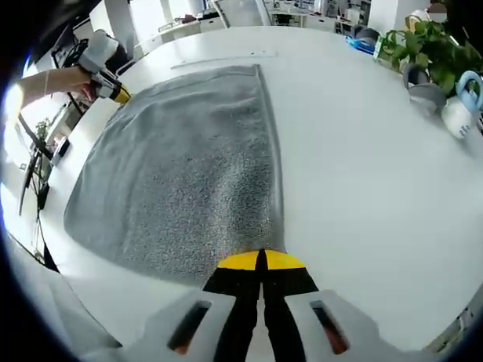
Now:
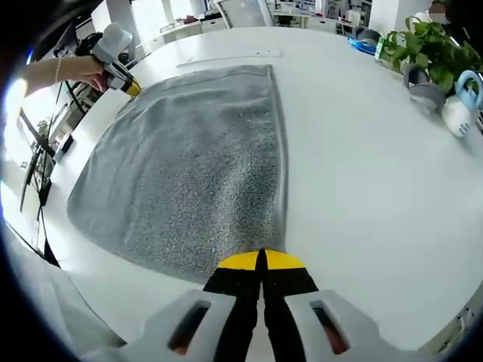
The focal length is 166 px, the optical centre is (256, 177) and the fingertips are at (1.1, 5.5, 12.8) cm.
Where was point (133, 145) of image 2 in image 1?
[125, 153]
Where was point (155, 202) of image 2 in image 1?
[151, 209]
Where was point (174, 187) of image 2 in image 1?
[168, 193]
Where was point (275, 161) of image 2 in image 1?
[268, 160]
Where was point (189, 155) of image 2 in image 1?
[181, 159]
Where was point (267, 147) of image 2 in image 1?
[259, 147]
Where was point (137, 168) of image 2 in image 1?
[130, 175]
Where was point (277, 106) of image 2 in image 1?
[266, 106]
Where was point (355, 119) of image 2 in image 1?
[351, 122]
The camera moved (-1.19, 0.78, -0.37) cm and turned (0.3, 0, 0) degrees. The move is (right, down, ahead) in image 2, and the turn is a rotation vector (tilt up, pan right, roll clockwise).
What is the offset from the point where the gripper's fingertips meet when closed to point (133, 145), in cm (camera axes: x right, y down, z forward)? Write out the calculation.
Same point in image 1: (125, 153)
Lens distortion: too large to triangulate
Depth by eye ≈ 18.2 cm
Right of the camera ≈ -17.2 cm
Down from the camera ≈ -4.5 cm
From the fingertips = (right, down, depth) − fingertips = (-17.2, -4.5, 18.2) − (1.1, 5.5, 12.8) = (-18.3, -10.0, 5.4) cm
Would the fingertips close on that exact spot? no
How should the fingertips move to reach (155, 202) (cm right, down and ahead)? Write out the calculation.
Same point in image 1: (151, 209)
Lens distortion: too large to triangulate
Depth by eye ≈ 14.1 cm
Right of the camera ≈ -10.0 cm
Down from the camera ≈ 2.5 cm
From the fingertips = (right, down, depth) − fingertips = (-10.0, 2.5, 14.1) − (1.1, 5.5, 12.8) = (-11.1, -3.0, 1.3) cm
Would the fingertips close on that exact spot? no
